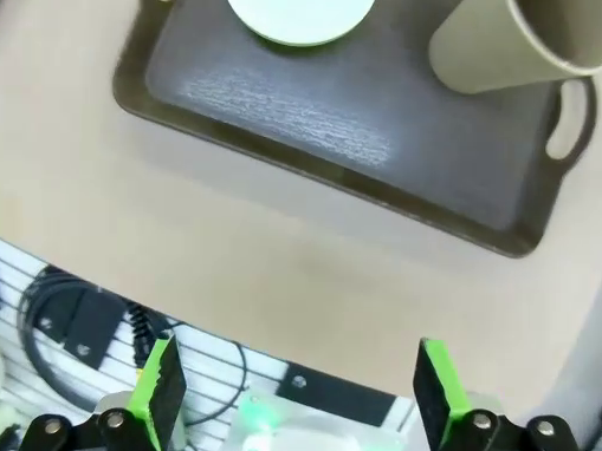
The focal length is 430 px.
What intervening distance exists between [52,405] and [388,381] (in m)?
0.492

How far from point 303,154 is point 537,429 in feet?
0.925

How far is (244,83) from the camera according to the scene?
33.2 centimetres

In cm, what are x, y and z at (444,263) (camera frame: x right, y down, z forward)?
(12.8, 3.4, 36.8)

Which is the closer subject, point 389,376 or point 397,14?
point 397,14

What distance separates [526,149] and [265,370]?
0.395 meters

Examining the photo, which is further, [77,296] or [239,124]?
[77,296]

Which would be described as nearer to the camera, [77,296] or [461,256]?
[461,256]

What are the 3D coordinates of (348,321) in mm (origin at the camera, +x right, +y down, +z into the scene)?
(42, 85, 373)

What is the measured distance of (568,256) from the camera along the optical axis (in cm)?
37.1

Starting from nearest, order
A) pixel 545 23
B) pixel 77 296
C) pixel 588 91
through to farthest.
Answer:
pixel 545 23
pixel 588 91
pixel 77 296

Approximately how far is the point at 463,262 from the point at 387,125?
0.141 meters

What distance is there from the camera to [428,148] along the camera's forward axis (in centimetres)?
34.8

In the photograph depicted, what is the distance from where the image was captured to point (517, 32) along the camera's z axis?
18.7cm

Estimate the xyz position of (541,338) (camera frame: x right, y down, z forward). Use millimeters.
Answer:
(246, 115, 382)

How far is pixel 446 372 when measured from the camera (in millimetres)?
109

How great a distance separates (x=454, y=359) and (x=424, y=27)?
306 mm

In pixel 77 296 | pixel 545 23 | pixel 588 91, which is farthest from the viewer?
pixel 77 296

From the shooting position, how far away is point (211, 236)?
358 millimetres

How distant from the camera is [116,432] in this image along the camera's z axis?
0.281 feet

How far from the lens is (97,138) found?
1.120 ft

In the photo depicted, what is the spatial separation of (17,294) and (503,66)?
0.616m

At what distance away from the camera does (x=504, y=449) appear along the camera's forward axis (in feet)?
0.278
